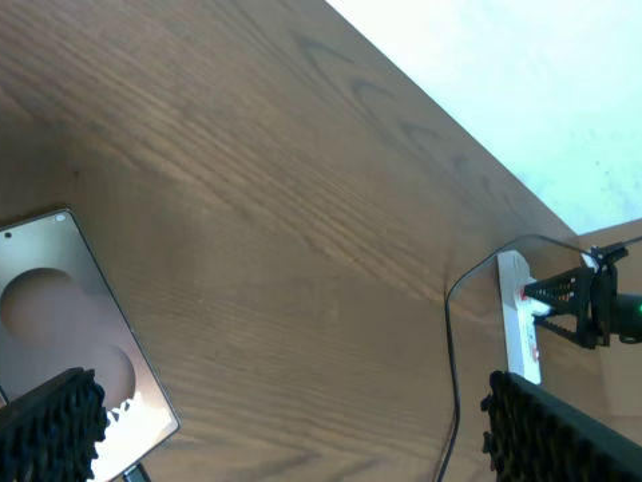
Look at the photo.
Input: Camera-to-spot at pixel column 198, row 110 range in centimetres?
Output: 37.7 cm
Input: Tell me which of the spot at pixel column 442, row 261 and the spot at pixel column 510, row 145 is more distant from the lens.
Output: the spot at pixel column 510, row 145
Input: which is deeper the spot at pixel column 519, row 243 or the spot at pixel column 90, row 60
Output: the spot at pixel column 519, row 243
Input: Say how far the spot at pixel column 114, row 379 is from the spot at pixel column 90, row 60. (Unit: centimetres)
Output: 23.2 cm
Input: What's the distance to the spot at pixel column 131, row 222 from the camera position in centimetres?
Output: 30.9 cm
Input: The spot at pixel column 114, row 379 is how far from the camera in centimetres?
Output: 26.6 cm
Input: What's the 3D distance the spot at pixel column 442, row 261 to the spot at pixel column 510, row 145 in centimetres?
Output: 35.1 cm
